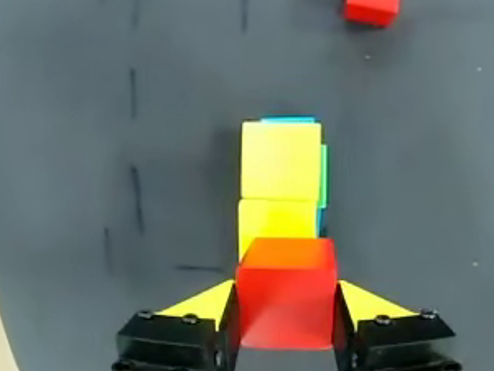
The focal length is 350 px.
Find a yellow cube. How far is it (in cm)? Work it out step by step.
Position in the image: (280, 150)
Opposite edges: (240, 159), (319, 162)
Span in the image = sqrt((319 - 240)**2 + (162 - 159)**2) = 79 px
True span ~ 3.0 cm
Distance from the camera = focal length * true span / span in the image = 350 * 3.0 / 79 = 13.3 cm
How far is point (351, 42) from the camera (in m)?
0.21
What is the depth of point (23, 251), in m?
0.25
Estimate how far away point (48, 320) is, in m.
0.25
